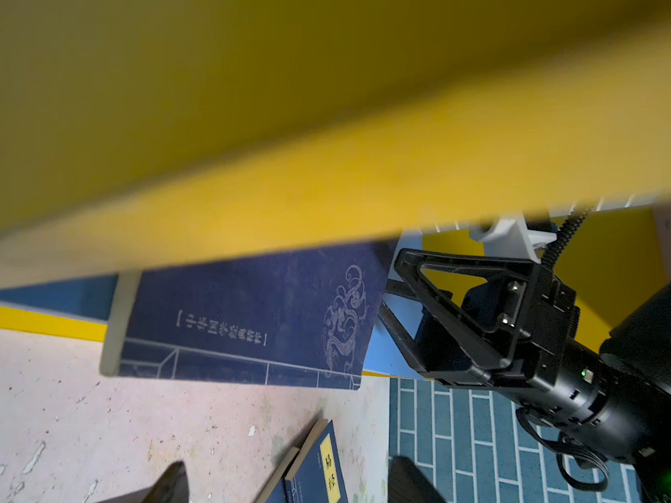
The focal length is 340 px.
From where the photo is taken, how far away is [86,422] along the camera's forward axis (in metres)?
0.197

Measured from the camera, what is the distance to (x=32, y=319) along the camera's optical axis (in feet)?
0.560

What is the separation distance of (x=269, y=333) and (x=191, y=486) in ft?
0.807

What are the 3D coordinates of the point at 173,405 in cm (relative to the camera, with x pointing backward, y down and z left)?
(-25.9, 12.0, 13.5)

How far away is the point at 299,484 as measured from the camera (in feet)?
1.243

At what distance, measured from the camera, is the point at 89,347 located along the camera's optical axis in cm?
20.4

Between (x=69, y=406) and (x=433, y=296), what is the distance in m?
0.229

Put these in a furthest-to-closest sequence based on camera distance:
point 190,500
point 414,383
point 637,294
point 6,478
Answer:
point 414,383 → point 637,294 → point 190,500 → point 6,478

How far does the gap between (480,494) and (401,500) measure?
2.733 ft

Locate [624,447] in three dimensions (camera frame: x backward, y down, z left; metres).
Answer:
(-0.202, 0.100, -0.155)

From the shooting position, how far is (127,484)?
0.217 metres

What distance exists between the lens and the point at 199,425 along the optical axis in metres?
0.282

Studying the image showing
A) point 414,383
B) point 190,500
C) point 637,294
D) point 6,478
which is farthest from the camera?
point 414,383

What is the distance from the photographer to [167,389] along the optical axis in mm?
256

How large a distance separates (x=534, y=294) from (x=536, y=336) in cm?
2.0

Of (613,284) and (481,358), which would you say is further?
(613,284)

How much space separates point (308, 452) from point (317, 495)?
0.056 meters

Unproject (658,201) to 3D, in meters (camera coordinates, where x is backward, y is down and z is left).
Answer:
(-0.428, -0.049, -0.345)

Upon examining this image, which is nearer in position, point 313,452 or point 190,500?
point 190,500

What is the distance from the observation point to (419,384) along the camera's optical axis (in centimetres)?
86.1

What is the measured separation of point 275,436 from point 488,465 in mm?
583

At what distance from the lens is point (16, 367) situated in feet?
0.547
